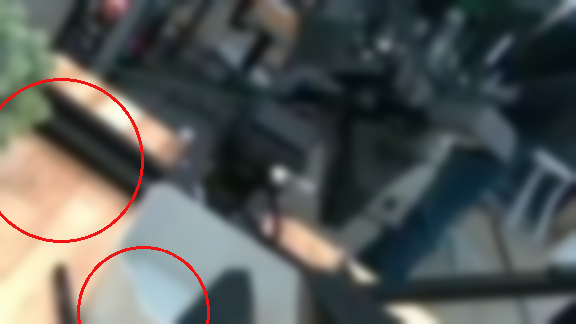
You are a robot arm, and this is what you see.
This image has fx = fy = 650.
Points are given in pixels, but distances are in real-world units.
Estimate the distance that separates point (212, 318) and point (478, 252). Roughly 384 centimetres
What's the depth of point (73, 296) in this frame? Roughly 51 centimetres
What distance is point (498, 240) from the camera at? Roughly 399 centimetres
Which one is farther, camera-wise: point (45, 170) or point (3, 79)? Point (45, 170)
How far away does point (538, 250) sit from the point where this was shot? Roughly 410 centimetres
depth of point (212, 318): Roughly 8 centimetres
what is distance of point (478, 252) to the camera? Roughly 374 centimetres
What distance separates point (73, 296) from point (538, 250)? Roughly 399 centimetres
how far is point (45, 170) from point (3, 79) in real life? Roughly 16 centimetres
